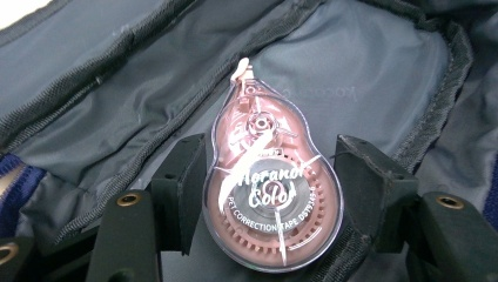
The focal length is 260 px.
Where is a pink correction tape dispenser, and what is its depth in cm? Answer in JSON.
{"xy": [271, 202], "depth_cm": 7.8}
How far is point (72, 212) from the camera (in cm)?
10.9
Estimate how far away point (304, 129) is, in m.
0.092
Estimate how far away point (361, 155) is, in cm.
8.0
